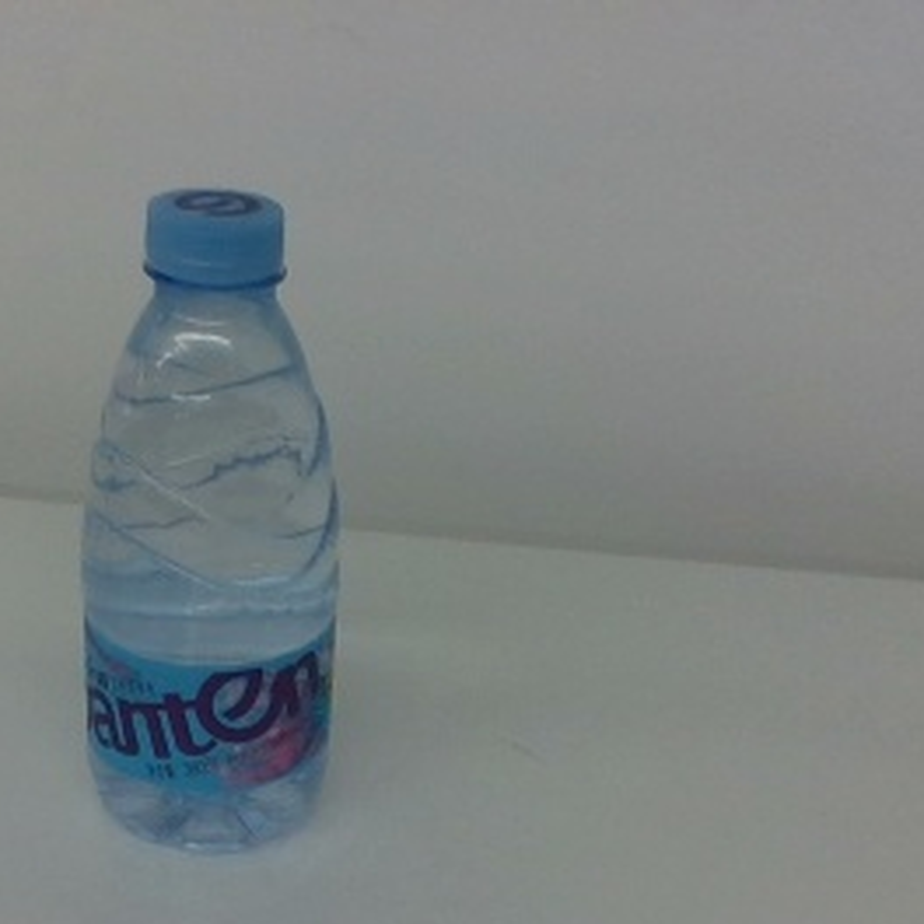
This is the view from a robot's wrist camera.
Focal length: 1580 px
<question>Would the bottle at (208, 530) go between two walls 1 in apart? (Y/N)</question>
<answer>N</answer>
